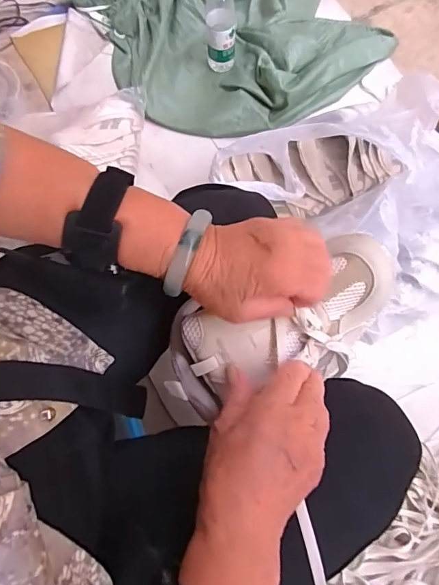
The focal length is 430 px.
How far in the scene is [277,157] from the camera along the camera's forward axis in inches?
27.48

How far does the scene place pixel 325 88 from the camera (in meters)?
0.922

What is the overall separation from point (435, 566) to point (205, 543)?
22.88 inches

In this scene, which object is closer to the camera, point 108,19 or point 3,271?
point 3,271

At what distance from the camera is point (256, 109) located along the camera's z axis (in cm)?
89.2

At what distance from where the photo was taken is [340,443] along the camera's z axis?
0.396 m

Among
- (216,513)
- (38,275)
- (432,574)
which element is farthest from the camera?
(432,574)

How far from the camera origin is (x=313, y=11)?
3.209 ft

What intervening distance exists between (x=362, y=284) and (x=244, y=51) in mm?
820

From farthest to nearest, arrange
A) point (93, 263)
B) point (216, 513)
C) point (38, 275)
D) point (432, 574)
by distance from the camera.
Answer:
point (432, 574)
point (38, 275)
point (93, 263)
point (216, 513)

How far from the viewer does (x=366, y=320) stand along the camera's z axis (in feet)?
1.277

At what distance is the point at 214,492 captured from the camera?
280mm

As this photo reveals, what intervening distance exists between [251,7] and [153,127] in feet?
1.334

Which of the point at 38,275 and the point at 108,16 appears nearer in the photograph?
the point at 38,275

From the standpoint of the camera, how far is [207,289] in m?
0.293

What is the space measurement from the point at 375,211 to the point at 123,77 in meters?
0.687

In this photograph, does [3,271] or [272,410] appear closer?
[272,410]

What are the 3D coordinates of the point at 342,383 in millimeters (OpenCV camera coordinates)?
(117, 83, 426)

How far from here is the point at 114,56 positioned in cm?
97.3

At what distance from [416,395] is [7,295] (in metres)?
0.694

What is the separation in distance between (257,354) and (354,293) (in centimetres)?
9.6

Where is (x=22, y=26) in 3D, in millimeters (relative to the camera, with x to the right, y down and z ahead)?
(-497, -676, 998)

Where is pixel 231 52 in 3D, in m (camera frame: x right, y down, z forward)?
(0.027, -0.545, 0.907)
